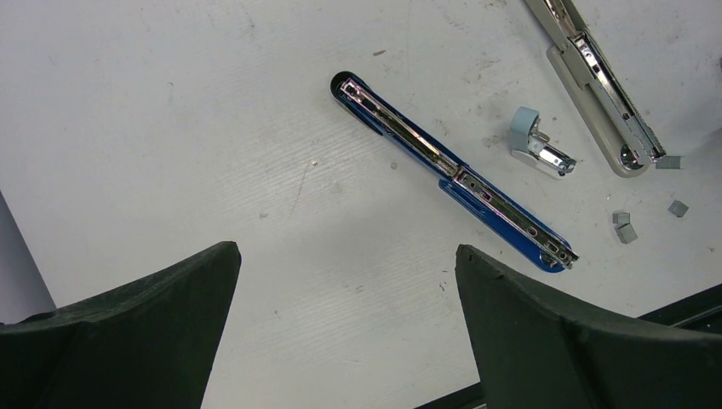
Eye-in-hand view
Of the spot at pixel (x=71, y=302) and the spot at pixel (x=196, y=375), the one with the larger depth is the spot at pixel (x=71, y=302).
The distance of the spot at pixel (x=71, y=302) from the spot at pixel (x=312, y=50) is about 347 mm.
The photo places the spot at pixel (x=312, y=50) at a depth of 356 mm.
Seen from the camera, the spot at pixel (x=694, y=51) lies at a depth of 362 mm.
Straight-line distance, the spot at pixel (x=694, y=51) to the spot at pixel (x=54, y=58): 627 mm.
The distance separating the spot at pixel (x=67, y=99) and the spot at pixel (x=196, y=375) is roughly 372 mm.
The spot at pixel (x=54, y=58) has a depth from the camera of 351 mm.
